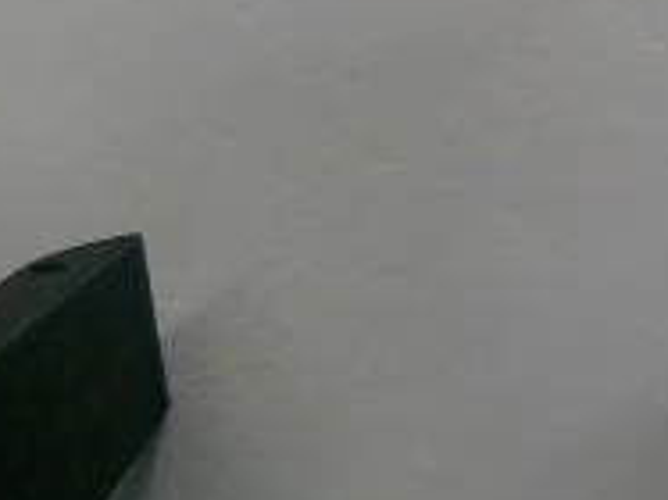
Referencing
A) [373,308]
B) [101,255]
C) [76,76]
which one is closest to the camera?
[101,255]

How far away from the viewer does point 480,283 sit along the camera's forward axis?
0.338 ft

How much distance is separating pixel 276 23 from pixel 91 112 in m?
0.03

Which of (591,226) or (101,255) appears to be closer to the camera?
(101,255)

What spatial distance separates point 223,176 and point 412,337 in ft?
0.12

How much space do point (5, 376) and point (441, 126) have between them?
0.231 ft

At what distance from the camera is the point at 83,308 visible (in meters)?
0.08

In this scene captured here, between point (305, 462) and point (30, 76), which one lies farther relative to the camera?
point (30, 76)

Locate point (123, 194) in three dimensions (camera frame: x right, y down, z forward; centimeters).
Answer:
(-2.9, -0.8, 11.6)

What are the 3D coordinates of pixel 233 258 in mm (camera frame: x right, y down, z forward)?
(-13, 1, 109)

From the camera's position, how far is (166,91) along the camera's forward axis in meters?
0.12

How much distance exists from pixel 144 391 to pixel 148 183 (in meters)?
0.04

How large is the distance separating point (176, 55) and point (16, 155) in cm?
2.8

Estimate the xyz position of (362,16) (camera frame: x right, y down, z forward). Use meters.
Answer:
(0.005, -0.037, 0.127)

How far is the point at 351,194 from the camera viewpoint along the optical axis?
11.2 cm

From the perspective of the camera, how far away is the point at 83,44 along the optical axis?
130mm

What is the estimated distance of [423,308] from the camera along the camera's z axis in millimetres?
102

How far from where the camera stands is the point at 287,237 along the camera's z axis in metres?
0.11

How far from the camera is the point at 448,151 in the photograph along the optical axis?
113 millimetres

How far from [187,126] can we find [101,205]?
0.055 feet

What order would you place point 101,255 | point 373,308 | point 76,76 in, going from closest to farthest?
point 101,255 < point 373,308 < point 76,76

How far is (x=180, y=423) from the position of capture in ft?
0.33

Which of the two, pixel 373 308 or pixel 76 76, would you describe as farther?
pixel 76 76
